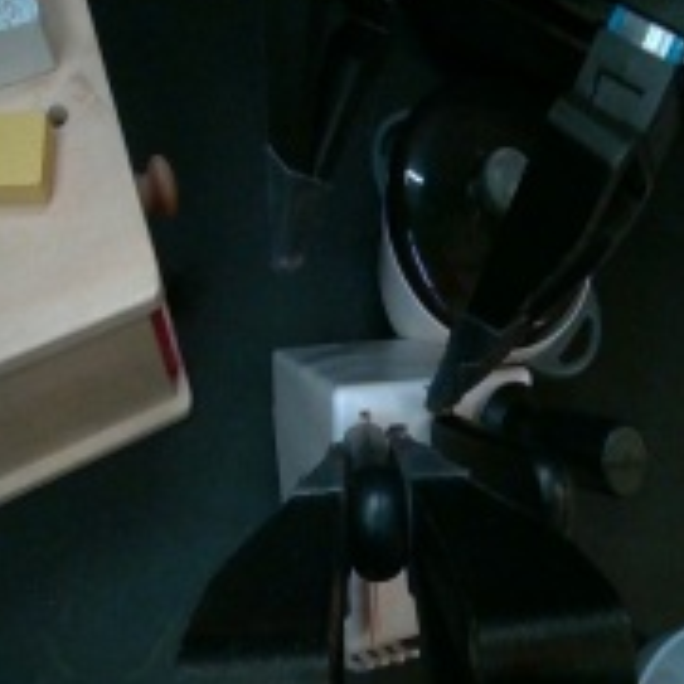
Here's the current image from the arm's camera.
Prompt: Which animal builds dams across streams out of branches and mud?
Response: Beavers build dams out of branches and mud.

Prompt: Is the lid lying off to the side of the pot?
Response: No, the lid is sitting on top of the pot.

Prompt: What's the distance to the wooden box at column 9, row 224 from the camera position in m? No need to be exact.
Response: 0.23 metres.

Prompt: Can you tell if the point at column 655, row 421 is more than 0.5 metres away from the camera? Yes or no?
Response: No.

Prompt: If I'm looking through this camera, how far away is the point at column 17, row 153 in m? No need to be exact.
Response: 0.23 metres.

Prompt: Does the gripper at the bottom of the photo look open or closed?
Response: It looks nearly closed, with its two jaws close together around a dark rounded object.

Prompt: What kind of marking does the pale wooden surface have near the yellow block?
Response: It has a small, dark round hole or spot.

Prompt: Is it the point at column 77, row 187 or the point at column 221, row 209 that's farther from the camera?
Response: The point at column 221, row 209.

